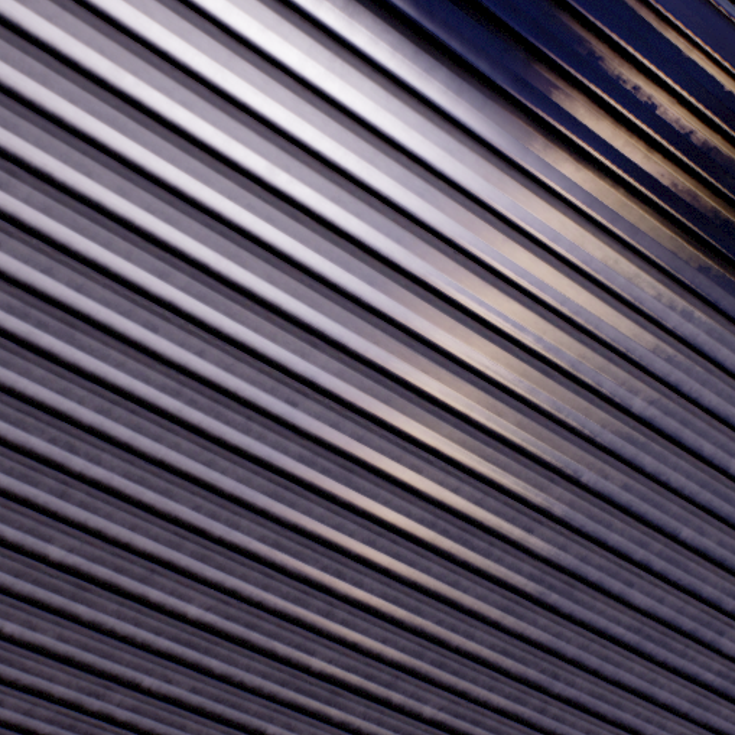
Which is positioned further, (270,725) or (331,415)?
(270,725)

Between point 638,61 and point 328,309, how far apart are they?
1.09m

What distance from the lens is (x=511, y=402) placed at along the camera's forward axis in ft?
4.51

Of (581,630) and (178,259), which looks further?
(581,630)

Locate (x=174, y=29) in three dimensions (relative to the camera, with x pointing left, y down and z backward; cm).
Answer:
(47, -83, -110)

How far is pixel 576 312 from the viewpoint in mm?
1314

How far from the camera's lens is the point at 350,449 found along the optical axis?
139 centimetres

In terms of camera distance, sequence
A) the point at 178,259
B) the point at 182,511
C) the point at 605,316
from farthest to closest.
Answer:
the point at 182,511 → the point at 605,316 → the point at 178,259

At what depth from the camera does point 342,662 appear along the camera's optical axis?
1.56 m

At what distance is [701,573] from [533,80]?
1672 millimetres

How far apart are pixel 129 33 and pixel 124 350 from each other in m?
0.78

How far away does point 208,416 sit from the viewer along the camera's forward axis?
1.34 metres

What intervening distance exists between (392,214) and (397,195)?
0.17 feet

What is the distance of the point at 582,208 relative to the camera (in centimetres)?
124

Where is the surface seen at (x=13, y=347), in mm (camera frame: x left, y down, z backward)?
(920, -59, -1274)

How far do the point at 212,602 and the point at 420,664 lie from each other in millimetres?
698

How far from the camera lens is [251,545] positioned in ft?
4.75

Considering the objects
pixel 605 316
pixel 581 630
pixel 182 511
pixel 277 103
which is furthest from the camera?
pixel 581 630

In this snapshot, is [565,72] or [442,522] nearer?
[565,72]

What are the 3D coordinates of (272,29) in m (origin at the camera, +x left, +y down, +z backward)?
(0.24, -0.84, -1.10)

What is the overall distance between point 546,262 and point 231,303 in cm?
89

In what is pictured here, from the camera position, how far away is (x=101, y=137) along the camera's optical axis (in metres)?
1.15

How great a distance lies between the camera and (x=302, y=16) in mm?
1098
